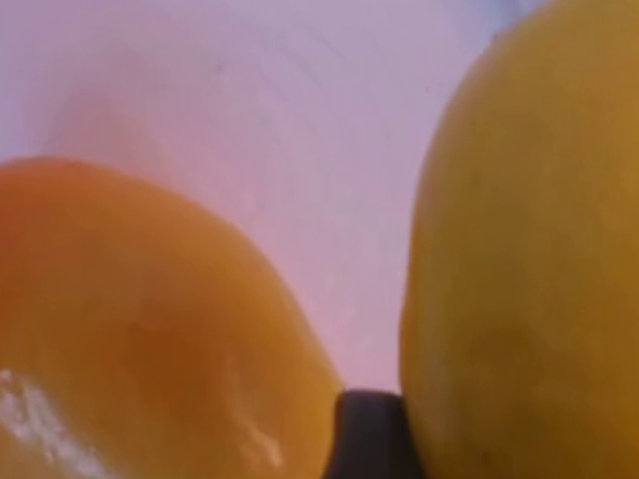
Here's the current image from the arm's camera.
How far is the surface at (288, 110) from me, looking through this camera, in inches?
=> Somewhere near 9in.
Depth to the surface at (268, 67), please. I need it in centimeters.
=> Depth: 24cm.
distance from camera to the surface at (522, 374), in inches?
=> The surface at (522, 374) sits about 3in away.
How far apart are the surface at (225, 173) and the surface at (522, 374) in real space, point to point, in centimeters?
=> That's roughly 16cm.
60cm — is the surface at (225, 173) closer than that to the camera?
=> Yes.
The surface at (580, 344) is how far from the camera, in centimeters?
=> Around 8cm.
